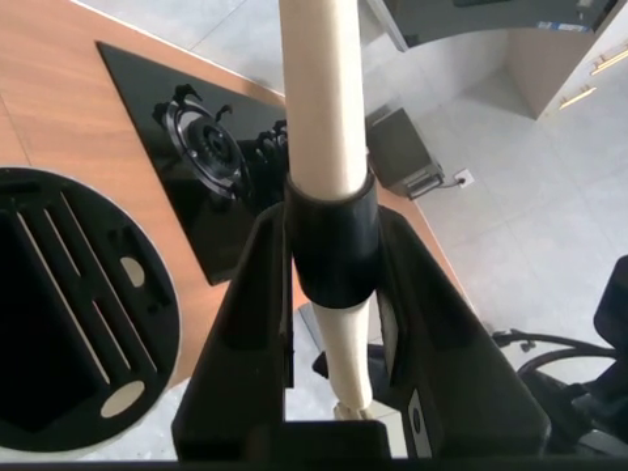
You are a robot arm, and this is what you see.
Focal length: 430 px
Prompt: Okay, the black gas hob at column 209, row 144 versus the black slotted insert at column 131, row 242: which one's closer to the camera?
Response: The black slotted insert

Prompt: If I'm looking through this camera, how far away is pixel column 529, row 298?
Response: ~201.0 cm

Prompt: i need the depth for pixel column 84, row 429
Response: ~17.9 cm

Prompt: Depth reading at pixel column 614, row 143?
Response: ~188.3 cm

Prompt: Does pixel column 580, row 47 or pixel column 85, row 270 sit farther from the camera?
Response: Pixel column 580, row 47

